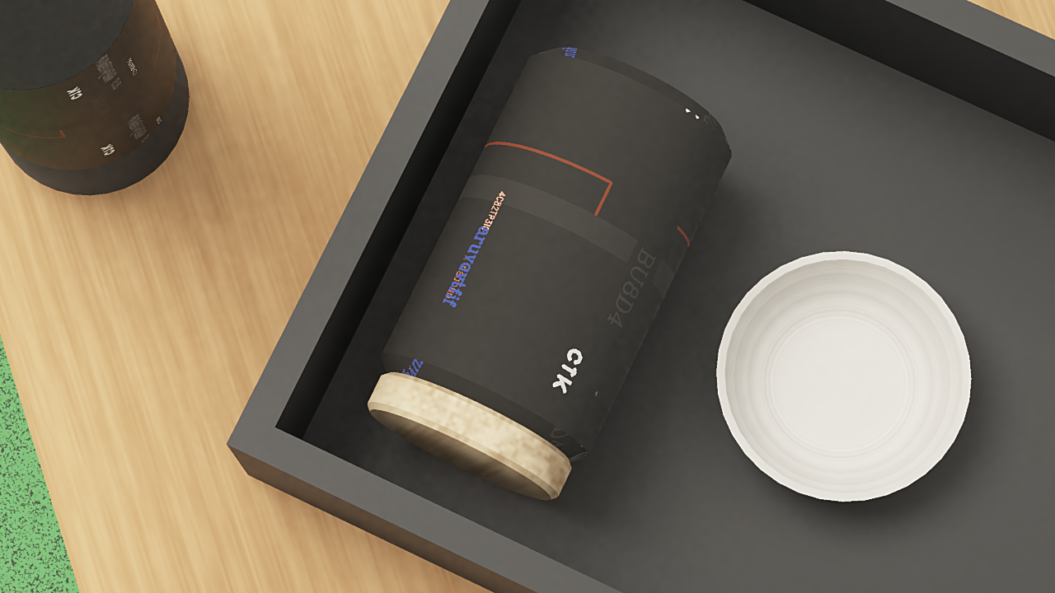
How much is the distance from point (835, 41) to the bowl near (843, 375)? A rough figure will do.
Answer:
13 cm
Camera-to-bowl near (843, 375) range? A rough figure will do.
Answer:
114 cm
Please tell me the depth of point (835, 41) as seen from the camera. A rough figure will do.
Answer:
117 cm
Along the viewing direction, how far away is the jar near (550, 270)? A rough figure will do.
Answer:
107 cm
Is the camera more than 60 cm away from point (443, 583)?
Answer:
yes
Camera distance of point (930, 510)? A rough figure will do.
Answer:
113 cm
